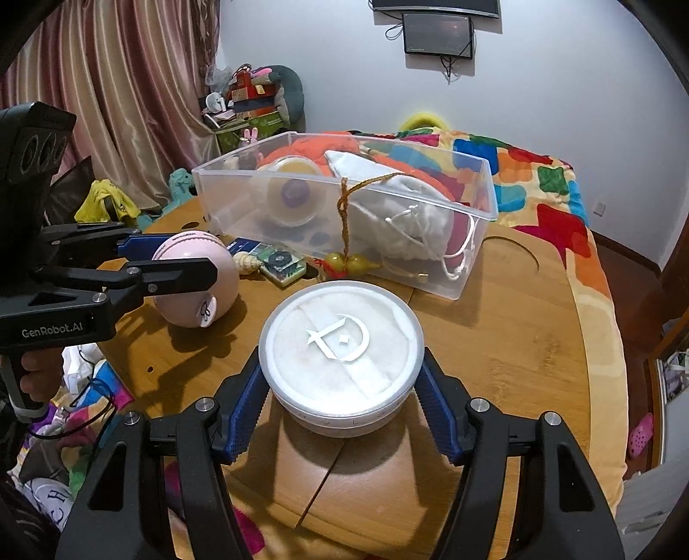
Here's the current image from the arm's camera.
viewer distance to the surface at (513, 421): 2.6 inches.
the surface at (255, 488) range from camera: 3.8 inches.
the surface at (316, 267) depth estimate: 8.5 inches.
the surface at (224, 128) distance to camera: 58.4 inches.
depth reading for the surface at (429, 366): 3.7 inches.
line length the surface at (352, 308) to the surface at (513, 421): 3.0 inches.
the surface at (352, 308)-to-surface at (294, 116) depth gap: 56.5 inches.
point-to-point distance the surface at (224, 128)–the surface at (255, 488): 77.8 inches.
